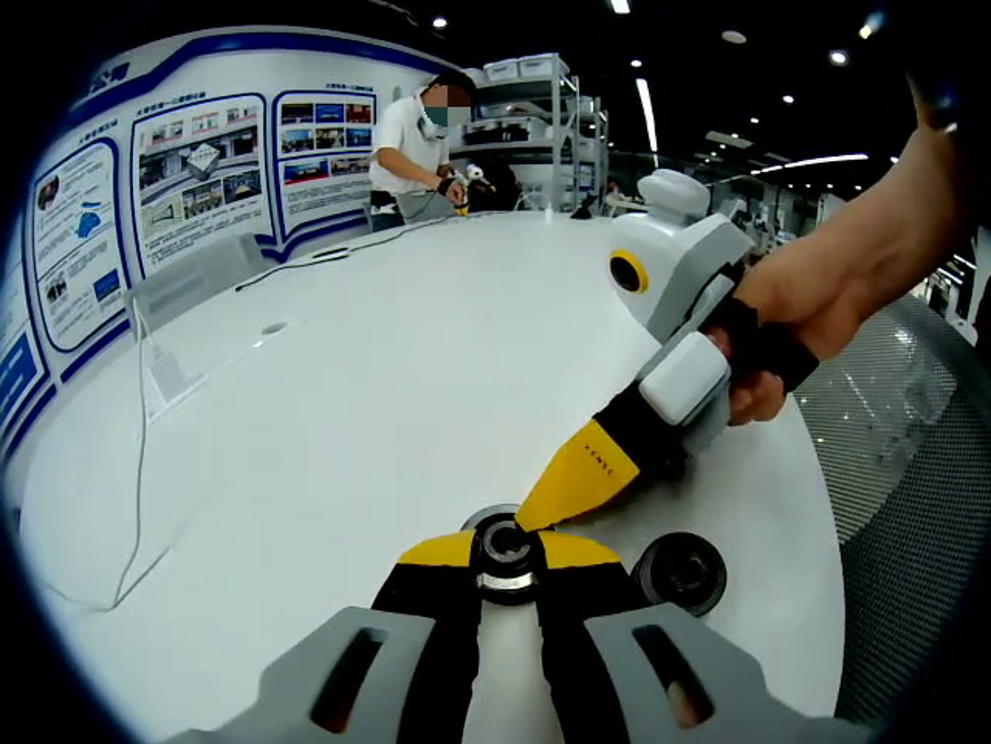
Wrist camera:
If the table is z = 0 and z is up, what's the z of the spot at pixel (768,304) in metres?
0.104
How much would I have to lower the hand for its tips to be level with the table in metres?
0.027
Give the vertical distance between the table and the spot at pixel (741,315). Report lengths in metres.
0.098
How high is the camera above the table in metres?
0.141
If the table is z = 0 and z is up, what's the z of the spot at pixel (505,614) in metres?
0.000
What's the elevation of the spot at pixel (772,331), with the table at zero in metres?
0.090
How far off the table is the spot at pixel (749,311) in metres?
0.100
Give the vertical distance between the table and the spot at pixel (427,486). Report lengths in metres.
0.000
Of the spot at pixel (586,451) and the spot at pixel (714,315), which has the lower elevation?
spot at pixel (586,451)
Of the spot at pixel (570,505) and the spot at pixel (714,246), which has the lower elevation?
spot at pixel (570,505)
